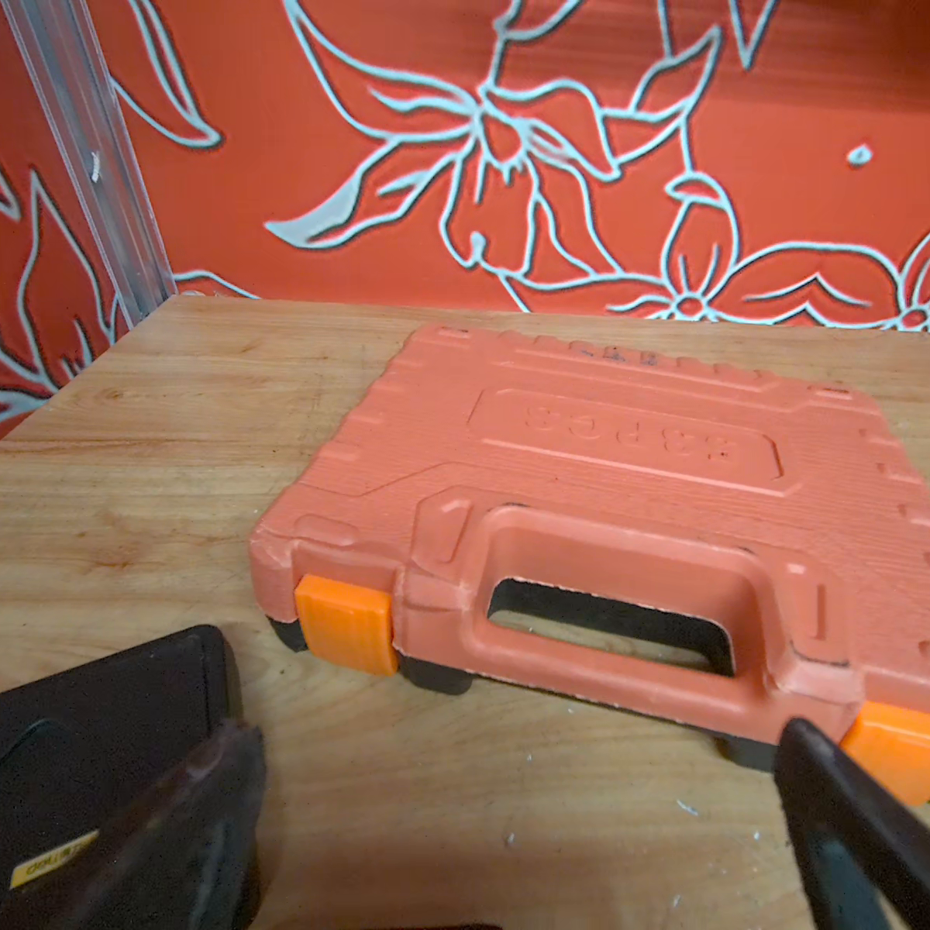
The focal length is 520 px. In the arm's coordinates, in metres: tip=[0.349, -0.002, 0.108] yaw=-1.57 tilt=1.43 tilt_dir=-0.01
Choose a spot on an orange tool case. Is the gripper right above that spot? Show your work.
Orange tool case: at (635, 525)
Going straight down, the gripper lands at: (502, 928)
Offset right in the picture: about 0.047 m
Offset up in the picture: about 0.097 m
Picture right, in the arm's axes = (cos(yaw), sin(yaw)) = (cos(-1.57), sin(-1.57)) = (0.001, -1.000)
Picture up, in the arm's axes = (-sin(yaw), cos(yaw)) = (1.000, 0.001)
Move = offset right * picture right + offset up * picture up = 0.047 * (0.001, -1.000) + 0.097 * (1.000, 0.001) = (0.097, -0.047) m
New position = tip + move = (0.349, -0.002) + (0.097, -0.047) = (0.446, -0.049) m
Distance to move = sqrt(0.097^2 + (-0.047)^2) = 0.108 m
Lined up (within 0.02 m)? 0.108 >= 0.02, so no
